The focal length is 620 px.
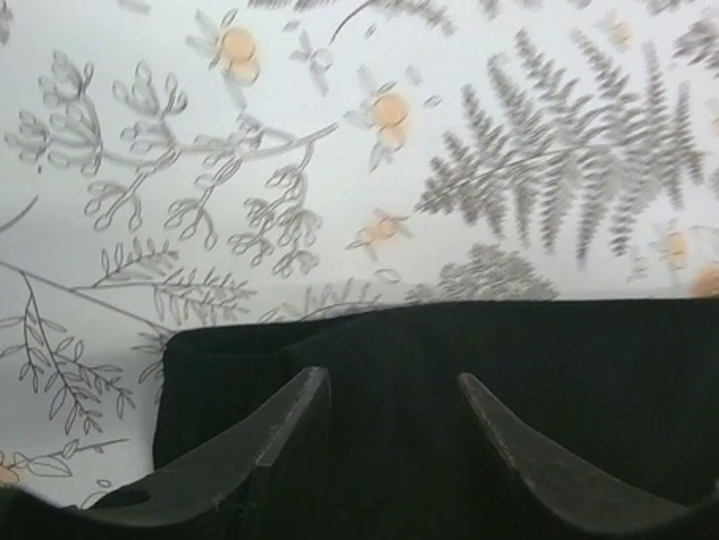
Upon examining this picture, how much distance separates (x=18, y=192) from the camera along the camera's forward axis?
0.618ft

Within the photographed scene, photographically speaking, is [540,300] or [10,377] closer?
[10,377]

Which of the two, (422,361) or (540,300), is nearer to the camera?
(422,361)

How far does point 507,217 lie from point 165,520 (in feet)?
0.691

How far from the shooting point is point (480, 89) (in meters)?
0.250

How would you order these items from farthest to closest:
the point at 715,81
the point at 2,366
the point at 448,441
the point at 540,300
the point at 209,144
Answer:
the point at 715,81, the point at 540,300, the point at 448,441, the point at 209,144, the point at 2,366

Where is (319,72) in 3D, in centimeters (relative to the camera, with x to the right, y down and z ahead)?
(-1.4, -7.0, 22.5)

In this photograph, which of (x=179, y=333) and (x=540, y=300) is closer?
(x=179, y=333)

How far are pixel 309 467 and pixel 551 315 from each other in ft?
0.507

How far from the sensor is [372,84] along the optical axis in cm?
23.3

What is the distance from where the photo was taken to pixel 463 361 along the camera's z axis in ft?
0.770

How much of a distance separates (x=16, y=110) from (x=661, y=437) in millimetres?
272

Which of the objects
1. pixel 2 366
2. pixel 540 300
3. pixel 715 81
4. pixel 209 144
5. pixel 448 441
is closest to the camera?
pixel 2 366

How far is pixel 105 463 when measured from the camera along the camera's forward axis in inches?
7.58

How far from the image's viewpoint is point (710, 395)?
0.270 meters

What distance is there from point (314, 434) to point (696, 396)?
0.210 meters

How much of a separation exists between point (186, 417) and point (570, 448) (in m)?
0.153

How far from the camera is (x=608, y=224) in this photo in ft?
0.892

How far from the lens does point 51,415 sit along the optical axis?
0.188 m

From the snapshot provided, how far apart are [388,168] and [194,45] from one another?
0.254ft

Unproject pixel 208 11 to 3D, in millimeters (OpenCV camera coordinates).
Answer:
(-49, -84, 212)

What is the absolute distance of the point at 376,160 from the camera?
0.760 feet

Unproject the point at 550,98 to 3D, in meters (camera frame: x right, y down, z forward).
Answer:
(0.081, -0.072, 0.263)
